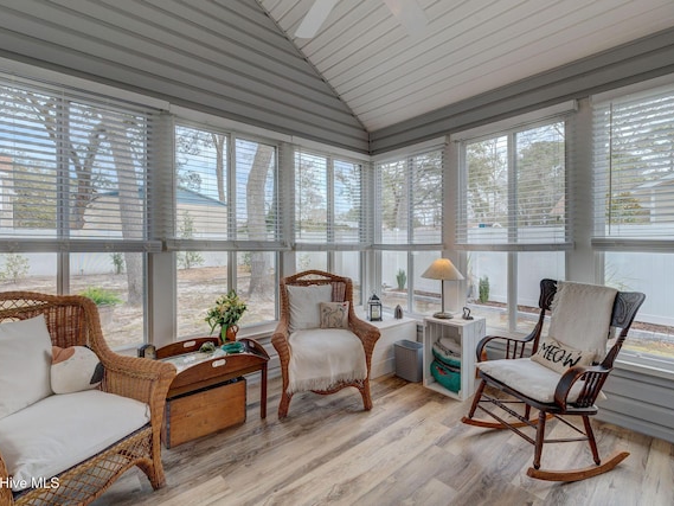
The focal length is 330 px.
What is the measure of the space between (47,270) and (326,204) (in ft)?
8.78

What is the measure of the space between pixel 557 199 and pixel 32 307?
157 inches

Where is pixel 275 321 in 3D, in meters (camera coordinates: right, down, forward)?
(-0.67, 0.74, 3.56)

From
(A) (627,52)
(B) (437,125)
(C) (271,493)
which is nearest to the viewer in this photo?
(C) (271,493)

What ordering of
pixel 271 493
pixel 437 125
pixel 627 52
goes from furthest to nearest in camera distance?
pixel 437 125 → pixel 627 52 → pixel 271 493

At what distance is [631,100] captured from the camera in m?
2.55

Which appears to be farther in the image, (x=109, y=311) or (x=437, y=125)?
(x=437, y=125)

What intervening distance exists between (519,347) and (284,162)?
2.95m

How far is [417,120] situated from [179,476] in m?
3.96

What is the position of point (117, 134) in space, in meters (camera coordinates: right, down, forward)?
(-1.71, -0.92, 2.55)

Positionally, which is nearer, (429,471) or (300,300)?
(429,471)

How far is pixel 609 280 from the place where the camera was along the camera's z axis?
2747mm

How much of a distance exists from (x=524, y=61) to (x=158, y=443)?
12.9 feet

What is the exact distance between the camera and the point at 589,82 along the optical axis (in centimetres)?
273

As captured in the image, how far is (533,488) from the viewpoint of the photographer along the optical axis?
1894 mm

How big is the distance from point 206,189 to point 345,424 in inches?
92.0

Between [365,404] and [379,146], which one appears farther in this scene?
[379,146]

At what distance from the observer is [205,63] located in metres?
2.97

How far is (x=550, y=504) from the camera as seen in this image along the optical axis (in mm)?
1781

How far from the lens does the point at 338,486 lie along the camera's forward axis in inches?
74.1

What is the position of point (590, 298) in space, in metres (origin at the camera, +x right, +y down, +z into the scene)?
(1.79, 0.32, 2.38)

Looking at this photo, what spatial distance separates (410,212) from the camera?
4.06 metres

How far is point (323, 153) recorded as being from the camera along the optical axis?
3.97m
